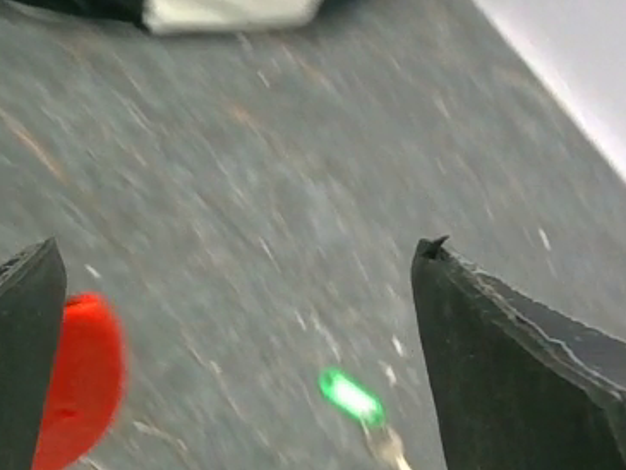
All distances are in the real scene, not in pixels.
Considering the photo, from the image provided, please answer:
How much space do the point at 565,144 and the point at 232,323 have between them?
428mm

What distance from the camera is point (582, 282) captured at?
66.5cm

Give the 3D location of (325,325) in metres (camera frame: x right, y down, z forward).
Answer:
(0.007, 0.064, 0.543)

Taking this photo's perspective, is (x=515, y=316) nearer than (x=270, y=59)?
Yes

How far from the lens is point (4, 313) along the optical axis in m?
0.110

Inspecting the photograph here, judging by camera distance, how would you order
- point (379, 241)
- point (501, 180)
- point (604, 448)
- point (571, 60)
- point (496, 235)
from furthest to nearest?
point (571, 60) > point (501, 180) > point (496, 235) > point (379, 241) > point (604, 448)

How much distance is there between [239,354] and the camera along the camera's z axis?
50.4 centimetres

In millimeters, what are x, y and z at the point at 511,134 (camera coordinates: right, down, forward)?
(194, -100, 745)

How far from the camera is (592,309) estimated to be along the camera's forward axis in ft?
2.141

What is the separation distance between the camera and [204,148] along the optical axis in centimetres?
58.9

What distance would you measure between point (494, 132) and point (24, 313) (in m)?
0.665

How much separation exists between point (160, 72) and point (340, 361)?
0.283 meters

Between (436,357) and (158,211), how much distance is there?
0.429 metres

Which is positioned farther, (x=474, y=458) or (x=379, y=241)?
(x=379, y=241)

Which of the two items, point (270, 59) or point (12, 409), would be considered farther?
point (270, 59)

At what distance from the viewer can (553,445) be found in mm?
88

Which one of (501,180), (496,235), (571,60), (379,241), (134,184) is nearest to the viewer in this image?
(134,184)

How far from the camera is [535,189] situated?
2.340 ft

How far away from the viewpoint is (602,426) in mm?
76

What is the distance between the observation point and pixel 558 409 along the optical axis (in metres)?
0.086

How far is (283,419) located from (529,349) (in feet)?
1.355

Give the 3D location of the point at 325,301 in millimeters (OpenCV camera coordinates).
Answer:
(7, 47, 554)

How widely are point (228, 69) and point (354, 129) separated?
124 mm
